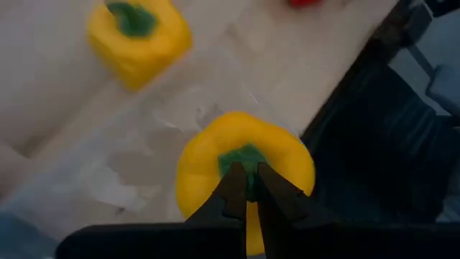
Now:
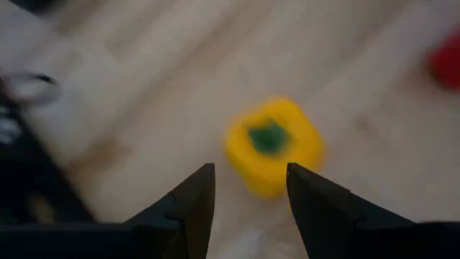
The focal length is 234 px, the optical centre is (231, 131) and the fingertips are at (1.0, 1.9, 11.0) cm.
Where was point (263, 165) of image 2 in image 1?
[129, 45]
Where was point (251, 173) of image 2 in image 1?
[115, 52]
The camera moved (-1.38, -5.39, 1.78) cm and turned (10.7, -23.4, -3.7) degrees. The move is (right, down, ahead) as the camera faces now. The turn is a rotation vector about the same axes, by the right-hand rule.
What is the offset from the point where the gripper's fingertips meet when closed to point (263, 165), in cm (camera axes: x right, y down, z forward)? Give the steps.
Match in image 1: (129, 45)
Lens distortion: small
Without the rotation = (129, 45) rotated by (-10.7, 23.4, 3.7) degrees = (236, 94)
Parallax in y = 94 - 165 = -71 px
Pixels from centre = 94 - 131 = -37 px
Depth = (focal length · move down - pixels from centre · move ahead) / parallax = (234 · (-5.39) - (-37) · 1.78) / (-71) = (-1261.26 - (-65.86)) / (-71) = -1195.4 / (-71) = 16.8 cm
Right of the camera = (x - centre x) · depth / focal length = (263 - 231) · 16.8 / 234 = 2.3 cm
Down from the camera = (y - centre y) · depth / focal length = (165 - 131) · 16.8 / 234 = 2.4 cm
Offset = (right, down, depth) - fingertips = (2.3, 2.4, 16.8) - (1.0, 1.9, 11.0) = (1.3, 0.5, 5.8) cm
Between the fingers? no
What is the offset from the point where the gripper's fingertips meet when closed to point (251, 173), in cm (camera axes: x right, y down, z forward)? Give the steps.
Match in image 1: (115, 52)
Lens distortion: small
Without the rotation = (115, 52) rotated by (-10.7, 23.4, 3.7) degrees = (225, 101)
Parallax in y = 101 - 173 = -72 px
Pixels from centre = 101 - 131 = -30 px
Depth = (focal length · move down - pixels from centre · move ahead) / parallax = (234 · (-5.39) - (-30) · 1.78) / (-72) = (-1261.26 - (-53.4)) / (-72) = -1207.86 / (-72) = 16.8 cm
Right of the camera = (x - centre x) · depth / focal length = (251 - 231) · 16.8 / 234 = 1.4 cm
Down from the camera = (y - centre y) · depth / focal length = (173 - 131) · 16.8 / 234 = 3.0 cm
Offset = (right, down, depth) - fingertips = (1.4, 3.0, 16.8) - (1.0, 1.9, 11.0) = (0.4, 1.1, 5.8) cm
Between the fingers? no
